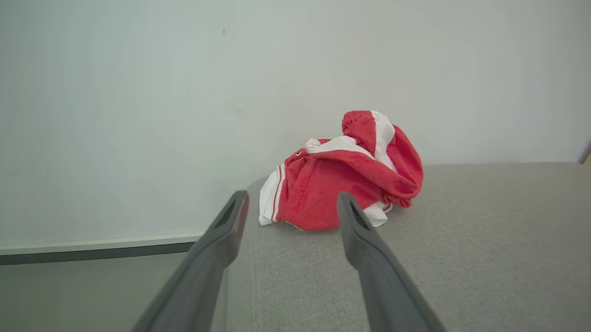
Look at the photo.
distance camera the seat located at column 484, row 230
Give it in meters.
I'd say 0.295 meters.
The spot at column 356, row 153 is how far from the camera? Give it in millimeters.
Depth: 278 millimeters.
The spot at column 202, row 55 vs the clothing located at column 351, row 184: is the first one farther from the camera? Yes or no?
Yes
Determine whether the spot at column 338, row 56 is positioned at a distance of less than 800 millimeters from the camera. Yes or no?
Yes
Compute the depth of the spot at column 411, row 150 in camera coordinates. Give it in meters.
0.310 meters, roughly.
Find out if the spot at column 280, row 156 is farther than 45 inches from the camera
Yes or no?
No
